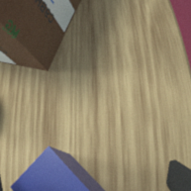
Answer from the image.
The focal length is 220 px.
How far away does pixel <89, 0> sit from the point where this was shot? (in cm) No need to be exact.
19cm or so.
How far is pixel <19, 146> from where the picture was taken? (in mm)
Roughly 157mm.
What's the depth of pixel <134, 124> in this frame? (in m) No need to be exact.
Depth: 0.14m.
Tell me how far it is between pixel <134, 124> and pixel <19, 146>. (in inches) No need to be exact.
About 3in.
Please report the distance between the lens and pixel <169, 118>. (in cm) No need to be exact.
Close to 14cm.
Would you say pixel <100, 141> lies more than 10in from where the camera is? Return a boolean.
False
